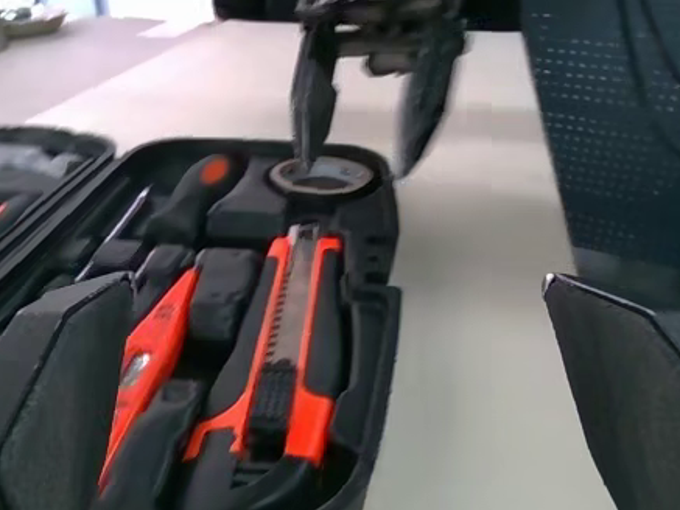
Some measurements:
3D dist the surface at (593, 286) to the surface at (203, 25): 84.8 centimetres
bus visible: 0
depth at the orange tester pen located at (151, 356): 19.1 centimetres
